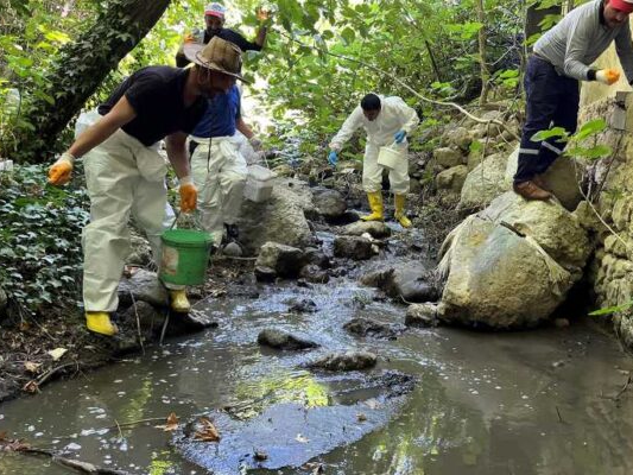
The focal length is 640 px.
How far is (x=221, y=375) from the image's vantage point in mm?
3596

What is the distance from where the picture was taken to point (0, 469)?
8.36ft

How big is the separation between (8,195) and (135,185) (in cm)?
124

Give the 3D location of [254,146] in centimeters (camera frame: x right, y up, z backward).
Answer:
(-77, 115, -825)

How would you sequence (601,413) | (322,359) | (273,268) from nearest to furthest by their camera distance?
(601,413), (322,359), (273,268)

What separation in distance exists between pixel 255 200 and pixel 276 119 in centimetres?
545

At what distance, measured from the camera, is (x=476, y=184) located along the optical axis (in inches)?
266

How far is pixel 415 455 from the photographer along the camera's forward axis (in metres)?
2.70

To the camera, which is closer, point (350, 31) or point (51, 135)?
point (350, 31)

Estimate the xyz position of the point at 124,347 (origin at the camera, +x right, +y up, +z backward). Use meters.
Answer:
(-1.11, -0.64, -3.86)

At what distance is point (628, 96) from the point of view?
4.53 metres

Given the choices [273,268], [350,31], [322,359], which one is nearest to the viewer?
[322,359]

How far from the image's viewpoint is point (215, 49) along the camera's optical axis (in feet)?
11.3

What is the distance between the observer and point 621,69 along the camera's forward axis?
5.04 metres

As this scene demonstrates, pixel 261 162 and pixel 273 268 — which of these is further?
pixel 261 162

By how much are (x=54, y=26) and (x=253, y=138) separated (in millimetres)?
3085

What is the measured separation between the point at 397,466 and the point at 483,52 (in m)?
7.92

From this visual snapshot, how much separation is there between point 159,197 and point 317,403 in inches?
68.7

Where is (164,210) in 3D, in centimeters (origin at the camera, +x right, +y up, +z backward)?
(-96, 17, -420)

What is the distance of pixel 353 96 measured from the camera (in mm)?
11034

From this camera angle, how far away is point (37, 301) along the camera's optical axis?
3928mm

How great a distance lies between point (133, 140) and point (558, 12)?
23.0 ft

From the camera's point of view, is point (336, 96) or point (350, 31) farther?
point (336, 96)
